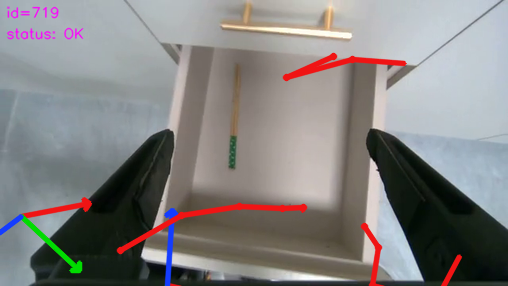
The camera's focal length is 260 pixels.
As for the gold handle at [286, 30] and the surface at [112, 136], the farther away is the surface at [112, 136].
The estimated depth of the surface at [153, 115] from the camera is 98.1cm.
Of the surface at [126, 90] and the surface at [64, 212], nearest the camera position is the surface at [126, 90].
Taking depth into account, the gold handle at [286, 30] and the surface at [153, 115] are 79.8cm apart.
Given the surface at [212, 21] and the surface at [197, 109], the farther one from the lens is the surface at [197, 109].
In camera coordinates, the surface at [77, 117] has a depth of 100.4cm.
